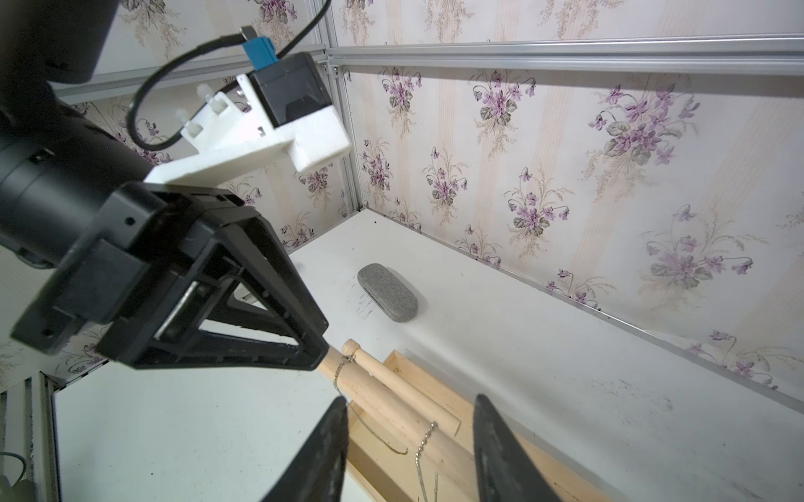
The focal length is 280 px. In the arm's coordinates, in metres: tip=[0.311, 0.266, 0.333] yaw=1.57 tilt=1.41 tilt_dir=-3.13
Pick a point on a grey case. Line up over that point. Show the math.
Grey case: at (395, 298)
Going straight down, the gripper lands: below the image
Offset right in the image: about -0.041 m
Offset up in the image: about 0.334 m
Image right, in the arm's axes = (cos(yaw), sin(yaw)) = (cos(1.57), sin(1.57)) = (0.001, 1.000)
Image up, in the arm's axes = (-sin(yaw), cos(yaw)) = (-1.000, 0.001)
Move = offset right * image right + offset up * image up = -0.041 * (0.001, 1.000) + 0.334 * (-1.000, 0.001) = (-0.334, -0.041) m
New position = tip + move = (0.311, 0.266) + (-0.334, -0.041) = (-0.023, 0.225) m
Length of the move = sqrt((-0.334)^2 + (-0.041)^2) = 0.337 m
Lined up to begin with (within 0.02 m)? 0.337 >= 0.02, so no
